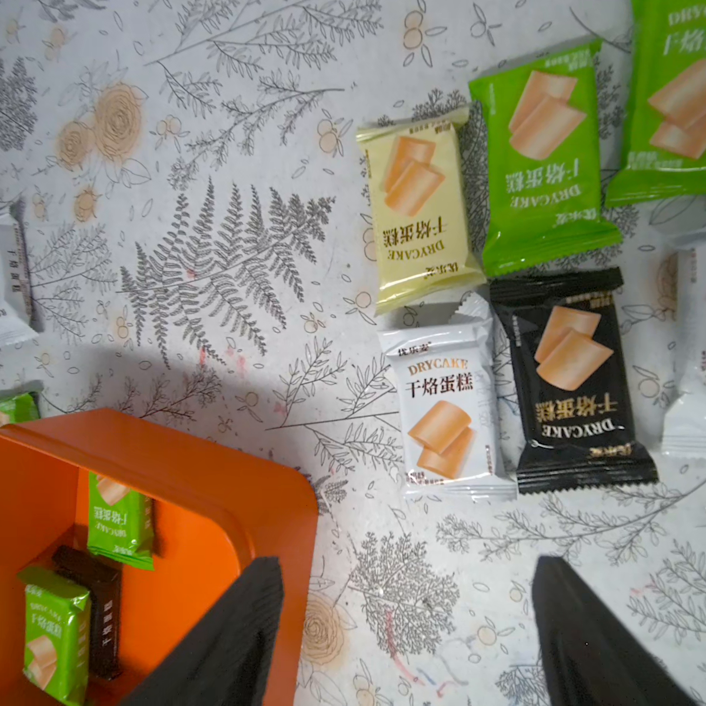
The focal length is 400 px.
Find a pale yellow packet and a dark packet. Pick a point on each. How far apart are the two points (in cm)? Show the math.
Pale yellow packet: pixel (418, 207), depth ≈ 18.0 cm
Dark packet: pixel (100, 604), depth ≈ 24.9 cm
Difference across the image ≈ 28.8 cm
Depth difference = 24.9 − 18.0 = 6.9 cm
Total distance = √(difference across the image² + depth difference²) = √(28.8² + 6.9²) = 29.6 cm
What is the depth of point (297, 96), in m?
0.212
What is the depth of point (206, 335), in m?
0.238
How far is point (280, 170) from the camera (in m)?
0.217
